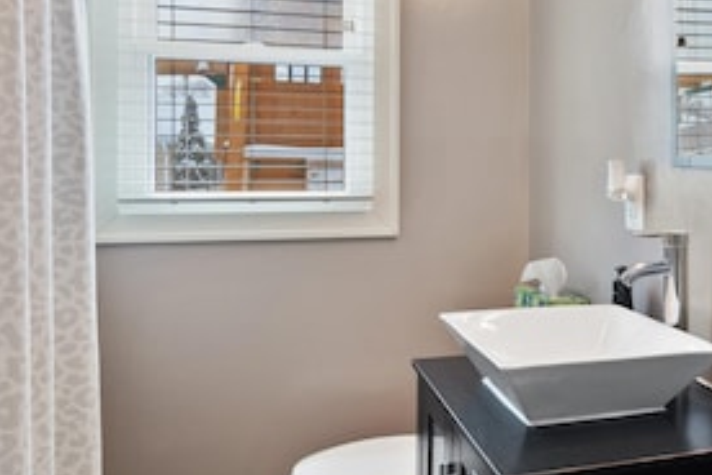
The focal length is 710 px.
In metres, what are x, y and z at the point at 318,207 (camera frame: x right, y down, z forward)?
(-0.10, -0.11, 2.36)

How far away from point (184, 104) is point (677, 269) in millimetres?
1563

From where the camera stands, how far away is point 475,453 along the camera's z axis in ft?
3.91

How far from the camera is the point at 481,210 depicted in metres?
2.41

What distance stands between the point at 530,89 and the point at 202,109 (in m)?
1.06

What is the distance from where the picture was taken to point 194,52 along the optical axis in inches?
89.6

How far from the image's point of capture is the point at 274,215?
2.35m

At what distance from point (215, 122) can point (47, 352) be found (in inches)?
33.6

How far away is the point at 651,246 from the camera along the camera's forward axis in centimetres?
163

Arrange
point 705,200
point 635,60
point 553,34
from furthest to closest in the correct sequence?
point 553,34, point 635,60, point 705,200

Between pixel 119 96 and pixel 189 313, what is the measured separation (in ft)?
2.24

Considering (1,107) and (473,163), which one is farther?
(473,163)

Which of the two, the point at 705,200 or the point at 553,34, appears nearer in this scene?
the point at 705,200

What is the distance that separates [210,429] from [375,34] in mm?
1329

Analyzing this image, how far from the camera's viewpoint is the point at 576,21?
196cm

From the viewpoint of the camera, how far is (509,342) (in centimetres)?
150

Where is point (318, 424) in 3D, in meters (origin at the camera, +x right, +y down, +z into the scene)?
(-0.09, 0.58, 2.43)

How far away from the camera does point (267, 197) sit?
2.35 m

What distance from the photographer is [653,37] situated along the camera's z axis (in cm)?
153

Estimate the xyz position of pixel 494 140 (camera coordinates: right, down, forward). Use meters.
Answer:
(0.48, -0.34, 2.39)

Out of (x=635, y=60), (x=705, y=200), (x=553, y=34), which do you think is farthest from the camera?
(x=553, y=34)

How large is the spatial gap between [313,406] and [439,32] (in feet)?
4.21

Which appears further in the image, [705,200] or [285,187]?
[285,187]
